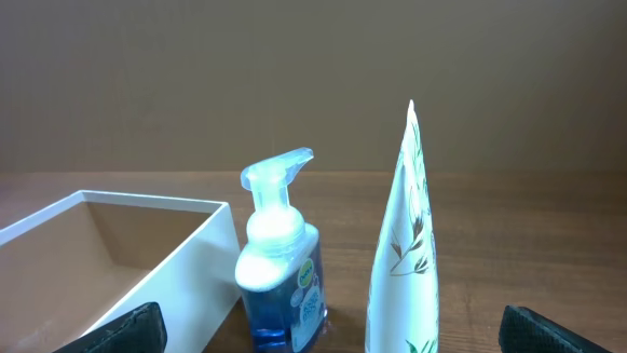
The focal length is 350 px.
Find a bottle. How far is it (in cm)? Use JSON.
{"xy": [278, 271], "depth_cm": 24.3}
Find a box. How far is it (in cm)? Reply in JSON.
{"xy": [111, 252], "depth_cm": 40.4}
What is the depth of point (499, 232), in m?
0.442
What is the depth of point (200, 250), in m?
0.291
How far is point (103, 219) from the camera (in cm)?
38.1
